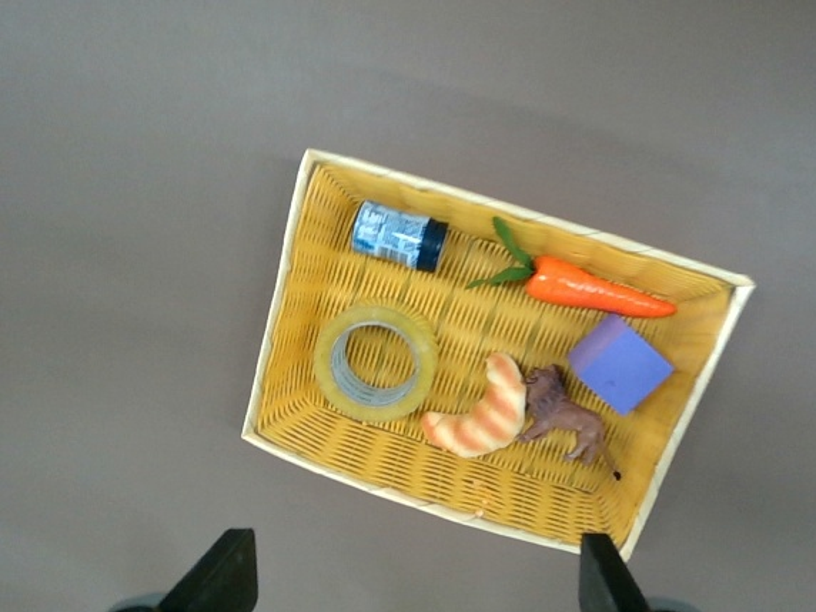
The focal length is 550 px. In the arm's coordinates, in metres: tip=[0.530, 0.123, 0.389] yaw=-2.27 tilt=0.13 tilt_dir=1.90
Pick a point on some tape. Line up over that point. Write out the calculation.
Tape: pixel (365, 403)
Going straight down, the gripper lands at: (472, 315)
Error right in the image ≈ -0.098 m
Error up in the image ≈ -0.075 m
Image right, in the arm's axes = (cos(yaw), sin(yaw)) = (cos(-2.27), sin(-2.27)) = (-0.644, -0.765)
Image up, in the arm's axes = (-sin(yaw), cos(yaw)) = (0.765, -0.644)
Move = error right × image right + error up × image up = -0.098 × (-0.644, -0.765) + (-0.075) × (0.765, -0.644) = (0.006, 0.123) m
New position = tip + move = (0.530, 0.123) + (0.006, 0.123) = (0.536, 0.246) m
Length of the move = √(0.006² + 0.123²) = 0.123 m
Lined up before moving (within 0.02 m)? 0.123 ≥ 0.02, so no
